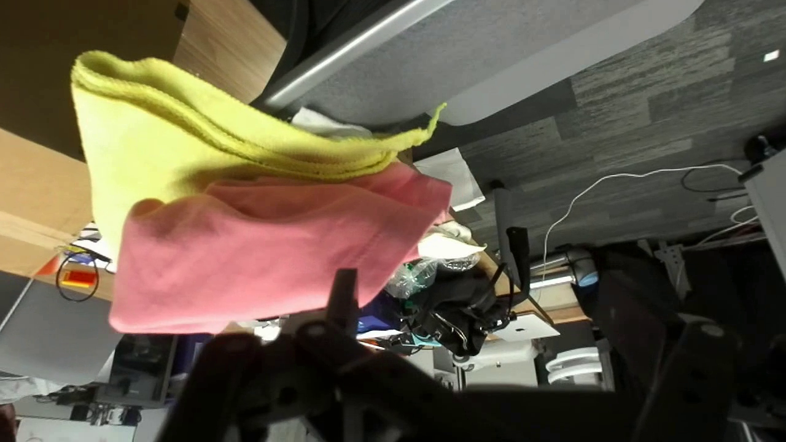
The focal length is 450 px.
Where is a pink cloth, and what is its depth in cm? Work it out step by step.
Position in the image: (236, 252)
Endpoints: (118, 266), (421, 236)
Apparent size = √((421 − 118)² + (266 − 236)²) = 304 px
True size ≈ 14.0 cm
Depth = focal length × true size ÷ apparent size = 450 × 14.0 ÷ 304 = 20.7 cm
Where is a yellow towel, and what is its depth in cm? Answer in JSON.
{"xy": [173, 137], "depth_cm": 22.6}
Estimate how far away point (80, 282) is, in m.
1.278
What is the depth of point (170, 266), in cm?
19.7
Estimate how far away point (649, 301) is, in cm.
13.1
